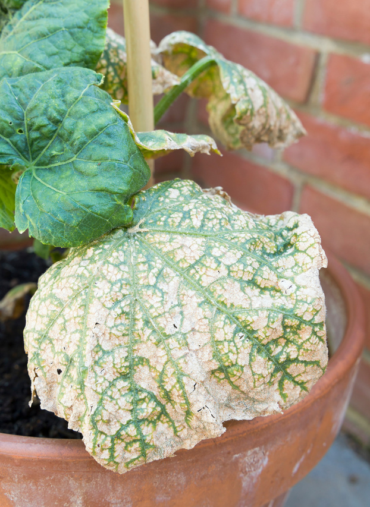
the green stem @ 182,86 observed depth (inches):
22.9
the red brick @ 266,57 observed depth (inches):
34.9
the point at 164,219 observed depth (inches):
19.6
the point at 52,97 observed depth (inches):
18.9
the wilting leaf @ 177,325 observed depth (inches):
18.5
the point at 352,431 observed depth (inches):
36.7
